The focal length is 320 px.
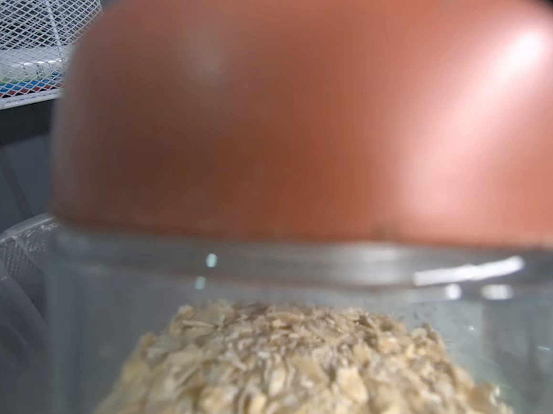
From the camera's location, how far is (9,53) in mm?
359

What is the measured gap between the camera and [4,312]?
27.8 centimetres

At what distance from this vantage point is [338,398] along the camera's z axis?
0.041 metres

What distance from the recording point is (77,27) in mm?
376

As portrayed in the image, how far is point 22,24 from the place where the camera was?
14.30 inches

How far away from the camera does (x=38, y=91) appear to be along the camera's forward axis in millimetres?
341

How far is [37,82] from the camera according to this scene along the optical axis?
0.355m

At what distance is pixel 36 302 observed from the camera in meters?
0.298

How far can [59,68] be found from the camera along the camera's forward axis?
37.4 centimetres
